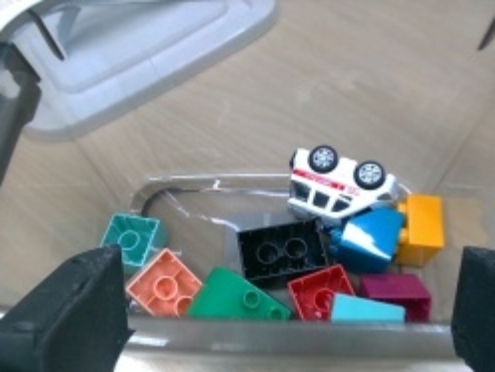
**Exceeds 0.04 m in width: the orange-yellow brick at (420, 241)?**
No.

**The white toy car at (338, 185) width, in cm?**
3.9 cm.

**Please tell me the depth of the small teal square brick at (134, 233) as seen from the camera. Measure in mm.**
264 mm.

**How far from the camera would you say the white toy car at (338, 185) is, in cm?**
24.6 cm.

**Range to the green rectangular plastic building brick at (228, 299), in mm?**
233 mm.

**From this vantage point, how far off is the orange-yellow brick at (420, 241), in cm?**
23.6 cm.

